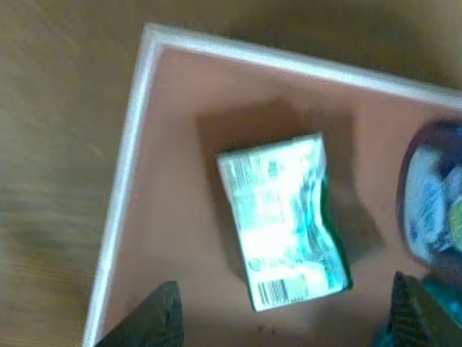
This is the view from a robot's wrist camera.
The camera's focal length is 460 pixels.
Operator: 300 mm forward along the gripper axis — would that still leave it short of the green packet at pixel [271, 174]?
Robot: no
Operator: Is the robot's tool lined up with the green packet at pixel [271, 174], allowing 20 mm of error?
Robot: no
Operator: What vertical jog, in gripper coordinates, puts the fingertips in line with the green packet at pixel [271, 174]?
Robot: down 43 mm
